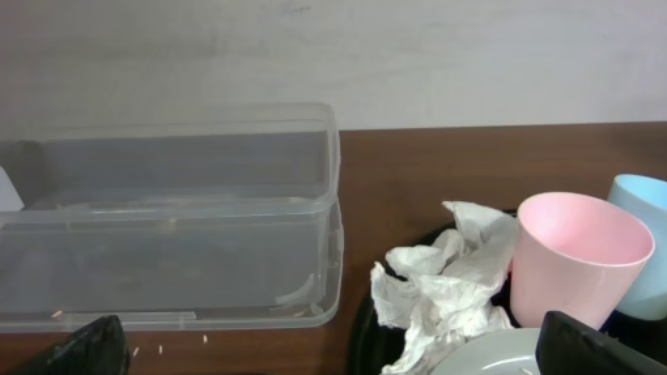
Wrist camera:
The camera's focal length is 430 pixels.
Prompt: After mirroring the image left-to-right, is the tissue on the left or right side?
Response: left

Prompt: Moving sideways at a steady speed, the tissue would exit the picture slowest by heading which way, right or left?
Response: left

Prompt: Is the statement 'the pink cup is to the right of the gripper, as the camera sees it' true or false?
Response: true

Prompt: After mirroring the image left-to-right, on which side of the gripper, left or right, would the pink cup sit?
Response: left

